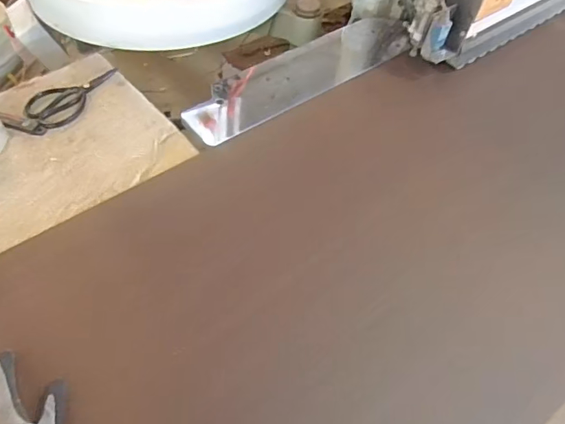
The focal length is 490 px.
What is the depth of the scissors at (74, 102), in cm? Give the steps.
Edge pixels: (28, 101), (116, 73)
Actual size across the view ≈ 17.5 cm
Apparent size = √((116 - 28)² + (101 - 73)²) = 92 px
Depth = focal length · actual size / apparent size = 490 · 17.5 / 92 = 93.2 cm
